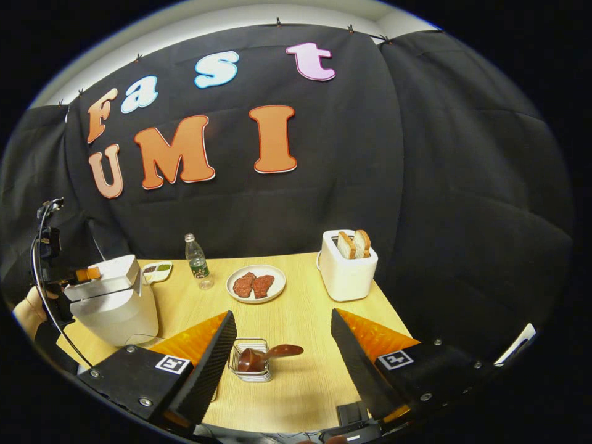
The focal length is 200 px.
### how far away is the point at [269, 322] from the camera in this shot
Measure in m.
The distance from the camera to the point at [269, 322] is 0.471 m.

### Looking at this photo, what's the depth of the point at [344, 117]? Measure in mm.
Measured from the camera, the point at [344, 117] is 684 mm away.

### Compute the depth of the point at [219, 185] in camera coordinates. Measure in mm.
The depth of the point at [219, 185] is 754 mm.

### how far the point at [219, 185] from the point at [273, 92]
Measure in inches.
The point at [219, 185] and the point at [273, 92] sit about 19.4 in from each other.

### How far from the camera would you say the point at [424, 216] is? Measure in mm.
In this image, the depth of the point at [424, 216] is roughly 688 mm.

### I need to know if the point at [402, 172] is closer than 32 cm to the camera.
No.

